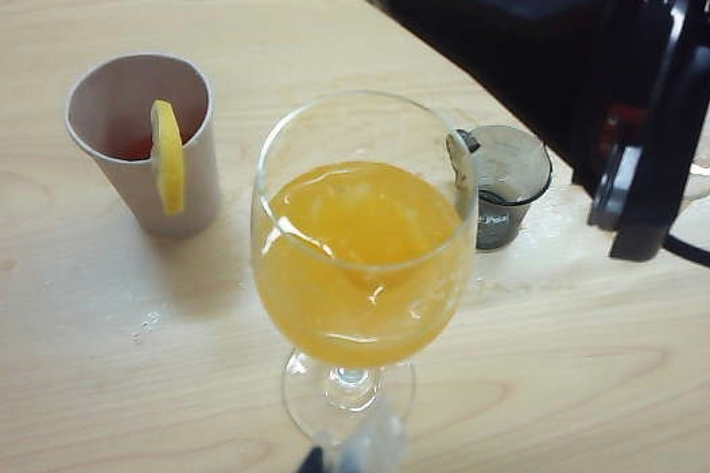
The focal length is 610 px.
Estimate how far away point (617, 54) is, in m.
0.139
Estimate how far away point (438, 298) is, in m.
0.199
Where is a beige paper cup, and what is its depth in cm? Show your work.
Pixel: (112, 99)
Endpoints: (135, 54), (148, 231)
Apparent size = √((148 - 135)² + (231 - 54)²) = 177 px
Real size ≈ 10.4 cm
Distance = focal length · real size / apparent size = 610 · 10.4 / 177 = 35.8 cm
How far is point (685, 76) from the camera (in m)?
0.136
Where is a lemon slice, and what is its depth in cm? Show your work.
Pixel: (166, 155)
Endpoints: (167, 101), (167, 213)
Apparent size = 213 - 101 = 112 px
Real size ≈ 5.2 cm
Distance = focal length · real size / apparent size = 610 · 5.2 / 112 = 28.3 cm
